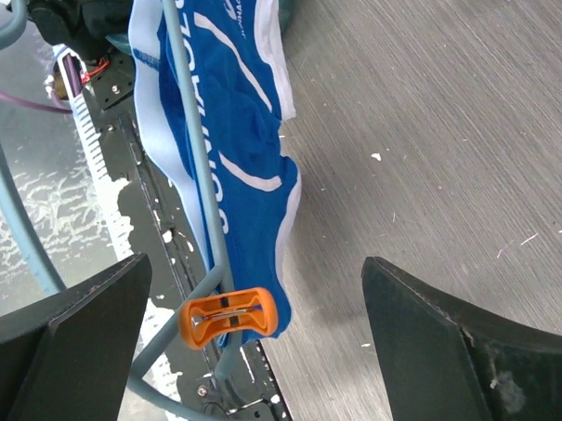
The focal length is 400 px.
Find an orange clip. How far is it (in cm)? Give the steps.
Position in the image: (228, 317)
Edge pixels: (179, 327), (275, 308)
Apparent span = √((275 − 179)² + (327 − 308)²) = 98 px
Actual span ≈ 3.8 cm
Depth = focal length × actual span / apparent span = 400 × 3.8 / 98 = 15.5 cm
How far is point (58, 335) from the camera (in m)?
0.084
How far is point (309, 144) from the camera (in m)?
0.435
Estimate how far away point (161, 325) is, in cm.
45.5
